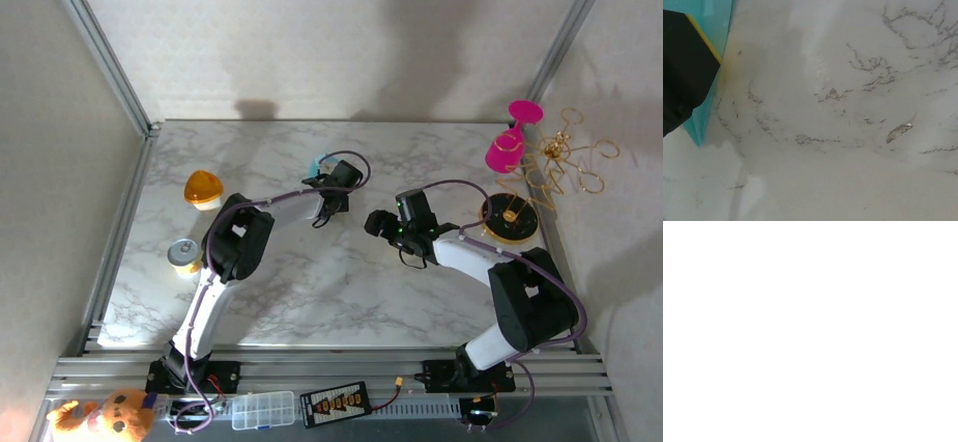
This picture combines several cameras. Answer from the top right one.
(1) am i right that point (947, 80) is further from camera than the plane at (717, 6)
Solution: No
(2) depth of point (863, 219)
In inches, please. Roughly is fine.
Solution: 5 inches
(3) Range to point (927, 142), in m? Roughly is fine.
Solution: 0.12 meters
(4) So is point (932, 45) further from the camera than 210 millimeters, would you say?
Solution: No
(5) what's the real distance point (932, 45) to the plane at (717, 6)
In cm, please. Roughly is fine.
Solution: 16 centimeters
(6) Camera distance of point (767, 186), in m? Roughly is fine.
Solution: 0.18 meters
